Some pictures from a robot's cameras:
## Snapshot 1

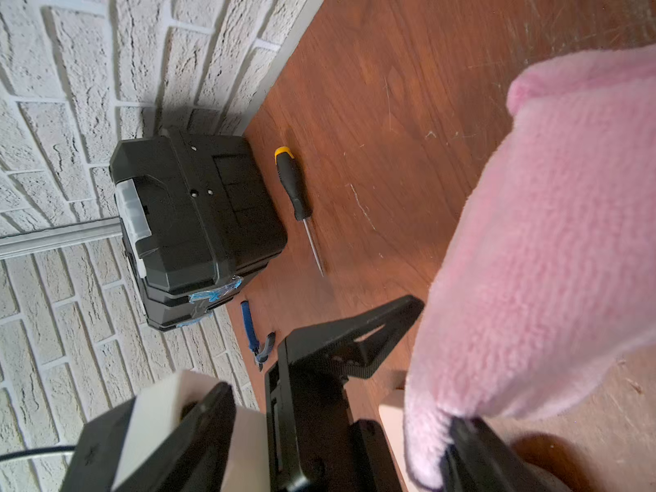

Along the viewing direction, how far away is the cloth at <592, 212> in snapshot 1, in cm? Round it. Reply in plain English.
The distance from the camera to the cloth at <592, 212> in snapshot 1 comes out to 6 centimeters.
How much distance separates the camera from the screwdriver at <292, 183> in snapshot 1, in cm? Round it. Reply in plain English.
The camera is separated from the screwdriver at <292, 183> in snapshot 1 by 35 centimeters.
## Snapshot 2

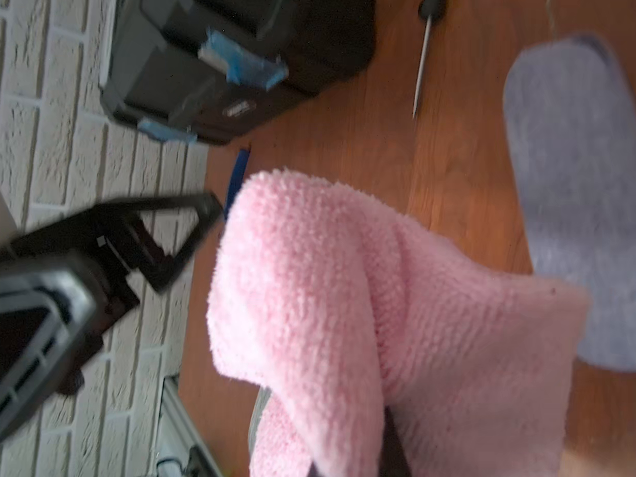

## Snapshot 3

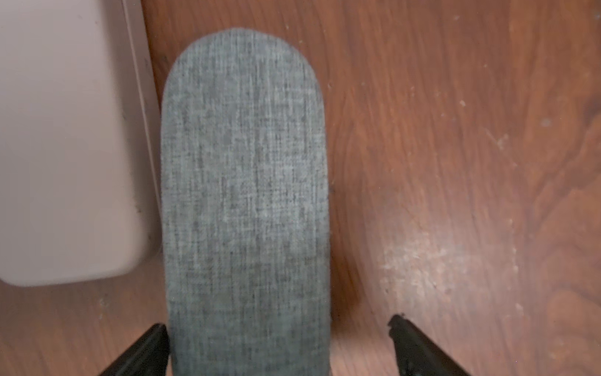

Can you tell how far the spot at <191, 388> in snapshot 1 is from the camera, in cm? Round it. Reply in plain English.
The spot at <191, 388> in snapshot 1 appears at a camera distance of 10 centimeters.
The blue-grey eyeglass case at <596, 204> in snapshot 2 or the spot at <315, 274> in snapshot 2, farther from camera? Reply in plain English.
Of the blue-grey eyeglass case at <596, 204> in snapshot 2 and the spot at <315, 274> in snapshot 2, the one with the larger depth is the blue-grey eyeglass case at <596, 204> in snapshot 2.
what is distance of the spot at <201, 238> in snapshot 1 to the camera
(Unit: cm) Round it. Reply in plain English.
Relative to the camera, the spot at <201, 238> in snapshot 1 sits at a depth of 35 centimeters.
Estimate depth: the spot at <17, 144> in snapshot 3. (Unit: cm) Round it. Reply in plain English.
Along the camera's viewing axis, the spot at <17, 144> in snapshot 3 is 8 centimeters out.
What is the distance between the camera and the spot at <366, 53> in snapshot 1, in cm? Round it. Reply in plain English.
The spot at <366, 53> in snapshot 1 has a depth from the camera of 24 centimeters.
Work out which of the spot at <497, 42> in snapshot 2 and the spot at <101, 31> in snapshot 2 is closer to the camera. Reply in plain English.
In the depth comparison of the spot at <497, 42> in snapshot 2 and the spot at <101, 31> in snapshot 2, the closer one is the spot at <497, 42> in snapshot 2.
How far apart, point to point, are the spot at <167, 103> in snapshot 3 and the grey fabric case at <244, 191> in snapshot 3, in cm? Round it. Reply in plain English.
The vector from the spot at <167, 103> in snapshot 3 to the grey fabric case at <244, 191> in snapshot 3 has a length of 4 centimeters.
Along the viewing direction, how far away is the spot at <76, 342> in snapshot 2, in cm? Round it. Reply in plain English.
The camera sees the spot at <76, 342> in snapshot 2 at a depth of 14 centimeters.
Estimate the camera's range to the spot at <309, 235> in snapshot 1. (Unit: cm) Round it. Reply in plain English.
The distance from the camera to the spot at <309, 235> in snapshot 1 comes out to 37 centimeters.
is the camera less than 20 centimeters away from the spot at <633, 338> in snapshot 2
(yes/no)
yes
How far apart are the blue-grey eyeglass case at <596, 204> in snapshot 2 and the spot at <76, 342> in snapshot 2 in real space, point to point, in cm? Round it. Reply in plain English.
The blue-grey eyeglass case at <596, 204> in snapshot 2 and the spot at <76, 342> in snapshot 2 are 22 centimeters apart.
